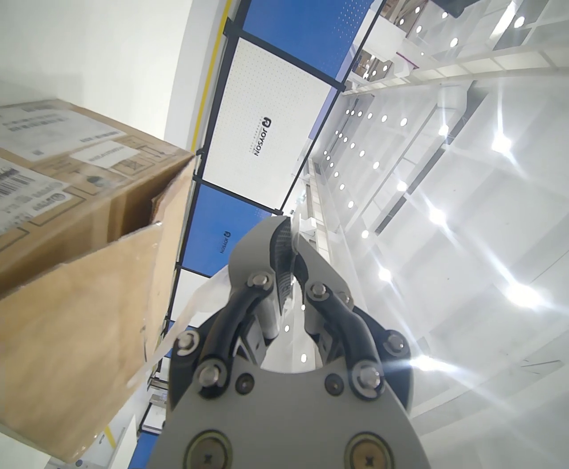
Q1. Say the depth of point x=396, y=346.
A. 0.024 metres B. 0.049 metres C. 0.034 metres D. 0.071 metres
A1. D. 0.071 metres

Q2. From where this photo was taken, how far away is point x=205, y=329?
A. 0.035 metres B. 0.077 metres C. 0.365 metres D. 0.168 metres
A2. B. 0.077 metres

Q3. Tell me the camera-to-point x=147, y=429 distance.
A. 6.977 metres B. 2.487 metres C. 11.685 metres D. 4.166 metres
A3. D. 4.166 metres

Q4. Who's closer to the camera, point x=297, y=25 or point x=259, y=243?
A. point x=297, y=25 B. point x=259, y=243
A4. B. point x=259, y=243

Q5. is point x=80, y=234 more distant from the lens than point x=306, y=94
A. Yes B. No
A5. B. No

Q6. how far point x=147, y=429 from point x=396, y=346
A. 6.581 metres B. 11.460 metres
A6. A. 6.581 metres

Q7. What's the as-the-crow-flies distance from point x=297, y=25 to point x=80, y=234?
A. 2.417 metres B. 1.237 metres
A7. A. 2.417 metres

